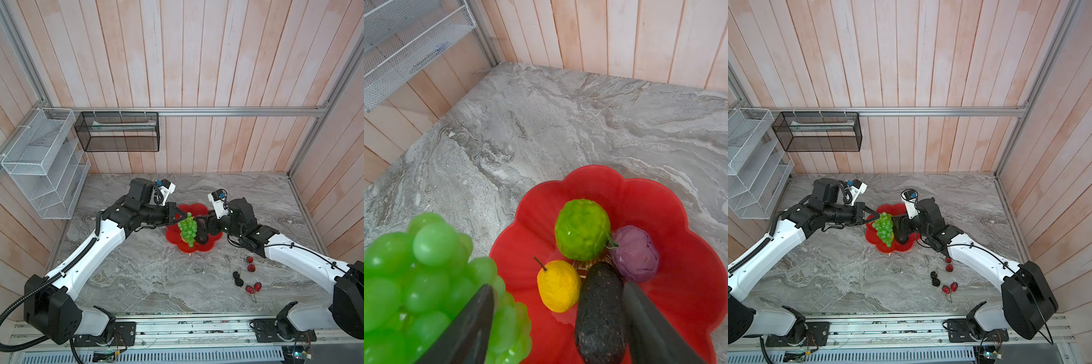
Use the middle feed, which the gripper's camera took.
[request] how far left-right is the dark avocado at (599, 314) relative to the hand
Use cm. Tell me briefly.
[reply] Best guess: 4.4 centimeters right.
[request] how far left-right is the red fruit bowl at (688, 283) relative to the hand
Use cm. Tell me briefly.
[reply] Best guess: 14.0 centimeters right.
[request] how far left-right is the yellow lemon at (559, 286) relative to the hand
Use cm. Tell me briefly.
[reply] Best guess: 0.6 centimeters right.
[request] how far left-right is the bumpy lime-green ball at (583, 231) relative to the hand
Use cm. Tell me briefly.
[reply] Best guess: 3.3 centimeters right.
